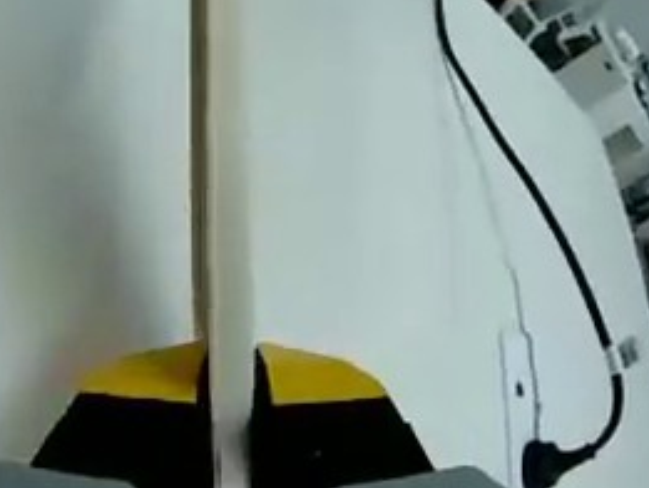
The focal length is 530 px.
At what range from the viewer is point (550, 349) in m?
0.364

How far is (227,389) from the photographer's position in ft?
0.285

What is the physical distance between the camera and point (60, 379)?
4.93 inches

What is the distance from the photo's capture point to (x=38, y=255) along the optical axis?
5.12 inches

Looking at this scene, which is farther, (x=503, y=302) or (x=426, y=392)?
(x=503, y=302)

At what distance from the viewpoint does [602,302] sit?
20.16 inches

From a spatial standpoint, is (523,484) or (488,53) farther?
(488,53)

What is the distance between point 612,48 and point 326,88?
3119 mm

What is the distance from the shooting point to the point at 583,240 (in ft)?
1.712

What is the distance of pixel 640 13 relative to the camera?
4.191 m

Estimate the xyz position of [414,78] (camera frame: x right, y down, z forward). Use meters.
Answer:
(0.063, -0.109, 0.341)

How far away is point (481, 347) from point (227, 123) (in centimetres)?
24.6

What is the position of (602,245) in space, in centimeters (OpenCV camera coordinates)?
(34.5, 2.1, 59.2)

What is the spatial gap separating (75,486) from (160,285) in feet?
0.330

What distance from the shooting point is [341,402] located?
9.1 cm

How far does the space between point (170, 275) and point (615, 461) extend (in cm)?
46.9

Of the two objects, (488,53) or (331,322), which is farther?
(488,53)

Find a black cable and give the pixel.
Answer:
[535,185]
